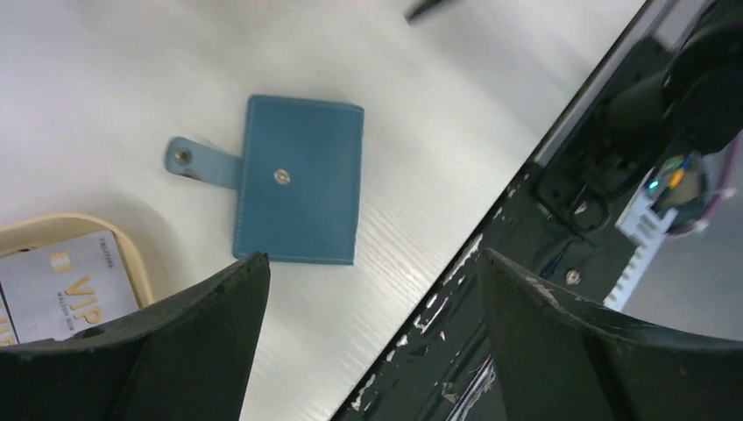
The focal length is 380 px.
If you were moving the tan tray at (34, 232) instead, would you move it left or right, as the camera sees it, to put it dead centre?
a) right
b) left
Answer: a) right
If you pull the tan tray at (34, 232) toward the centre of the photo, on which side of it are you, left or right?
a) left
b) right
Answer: b) right
